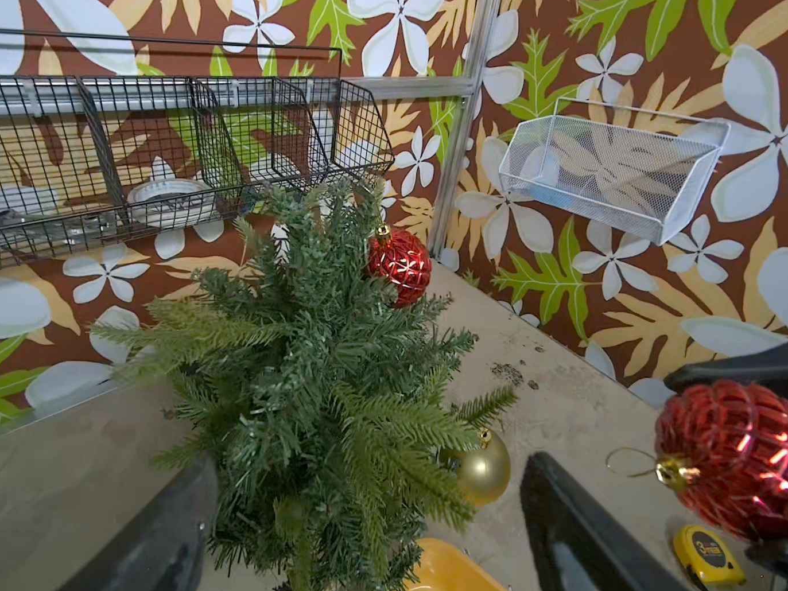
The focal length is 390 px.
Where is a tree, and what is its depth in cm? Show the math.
Location: (326, 396)
Edge pixels: (217, 269), (419, 552)
Size in pixels = sqrt((419 - 217)**2 + (552 - 269)**2) = 348 px
Real size ~ 24.1 cm
Distance from the camera = focal length * real size / size in pixels = 390 * 24.1 / 348 = 27.0 cm
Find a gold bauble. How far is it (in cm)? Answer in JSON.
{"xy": [486, 463], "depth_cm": 30.0}
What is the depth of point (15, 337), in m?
0.497
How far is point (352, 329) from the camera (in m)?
0.264
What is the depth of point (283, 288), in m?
0.263
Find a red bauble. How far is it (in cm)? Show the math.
Location: (766, 487)
Edge pixels: (716, 524), (786, 400)
Size in pixels = sqrt((786 - 716)**2 + (524 - 400)**2) = 142 px
Real size ~ 5.0 cm
Distance from the camera = focal length * real size / size in pixels = 390 * 5.0 / 142 = 13.7 cm
